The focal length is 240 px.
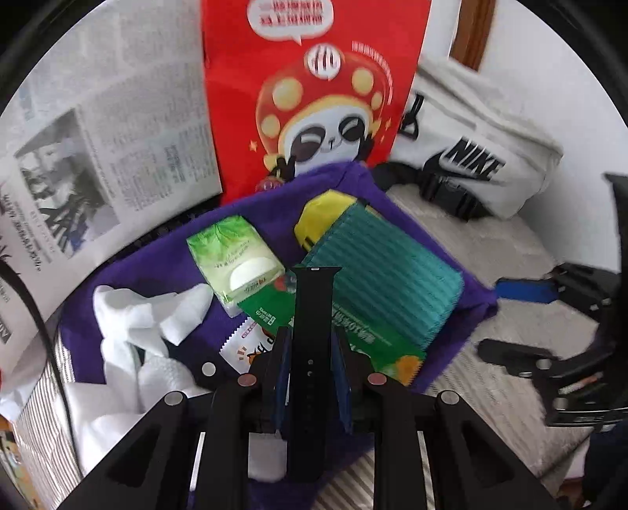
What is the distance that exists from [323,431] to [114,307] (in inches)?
5.59

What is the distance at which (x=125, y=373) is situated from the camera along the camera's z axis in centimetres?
11.1

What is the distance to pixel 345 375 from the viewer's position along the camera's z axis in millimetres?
82

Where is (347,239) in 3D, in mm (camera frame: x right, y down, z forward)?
(29, -25, 181)

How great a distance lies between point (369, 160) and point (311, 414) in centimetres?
28.5

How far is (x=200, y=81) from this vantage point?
0.380 ft

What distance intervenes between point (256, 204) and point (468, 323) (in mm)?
212

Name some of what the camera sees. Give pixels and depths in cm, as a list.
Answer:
- black watch strap (312,314): 12.8 cm
- small white sachet (245,345): 16.6 cm
- purple towel (393,212): 22.7 cm

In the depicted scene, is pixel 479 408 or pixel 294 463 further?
pixel 479 408

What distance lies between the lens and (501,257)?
0.26m

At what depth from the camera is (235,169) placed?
192mm

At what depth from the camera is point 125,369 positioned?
0.11 m

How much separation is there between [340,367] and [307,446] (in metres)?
0.05

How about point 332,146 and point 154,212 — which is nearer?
point 154,212

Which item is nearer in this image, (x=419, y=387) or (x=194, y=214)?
(x=419, y=387)

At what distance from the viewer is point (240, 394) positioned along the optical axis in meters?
0.07

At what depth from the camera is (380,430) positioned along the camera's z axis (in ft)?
0.19

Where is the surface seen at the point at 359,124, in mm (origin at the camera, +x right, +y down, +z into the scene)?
(53, -159, 219)
